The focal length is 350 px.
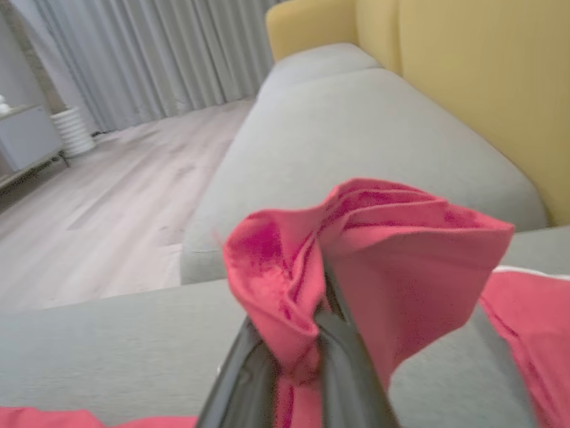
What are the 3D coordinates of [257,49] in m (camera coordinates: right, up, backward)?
(-0.246, 1.498, -3.344)

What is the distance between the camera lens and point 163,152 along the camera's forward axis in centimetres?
247.2

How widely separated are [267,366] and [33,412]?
0.267 meters

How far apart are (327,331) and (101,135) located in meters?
4.191

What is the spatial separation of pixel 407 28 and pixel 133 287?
1233mm

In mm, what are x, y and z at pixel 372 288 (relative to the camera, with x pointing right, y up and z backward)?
(31, -27, -123)

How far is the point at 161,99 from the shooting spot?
3.594m

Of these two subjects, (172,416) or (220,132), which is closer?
(172,416)

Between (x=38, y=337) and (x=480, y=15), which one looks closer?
(x=38, y=337)

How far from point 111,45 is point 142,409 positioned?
3856 millimetres

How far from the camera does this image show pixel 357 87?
3.593 feet

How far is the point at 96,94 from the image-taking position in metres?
3.593

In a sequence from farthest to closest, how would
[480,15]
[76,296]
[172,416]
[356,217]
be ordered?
[76,296] > [480,15] > [172,416] > [356,217]

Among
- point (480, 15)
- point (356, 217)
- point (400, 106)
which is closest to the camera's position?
point (356, 217)

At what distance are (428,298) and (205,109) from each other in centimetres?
365.5

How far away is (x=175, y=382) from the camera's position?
265mm

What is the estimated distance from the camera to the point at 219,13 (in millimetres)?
3222

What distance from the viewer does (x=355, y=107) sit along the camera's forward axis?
2.898 ft

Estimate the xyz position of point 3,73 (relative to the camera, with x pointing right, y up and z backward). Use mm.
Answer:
(-2157, 1079, -2782)

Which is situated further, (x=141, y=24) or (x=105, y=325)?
(x=141, y=24)

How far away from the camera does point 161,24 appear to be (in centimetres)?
328.8

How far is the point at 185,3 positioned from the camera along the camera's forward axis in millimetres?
3204

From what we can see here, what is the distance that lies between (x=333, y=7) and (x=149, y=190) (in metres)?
1.660
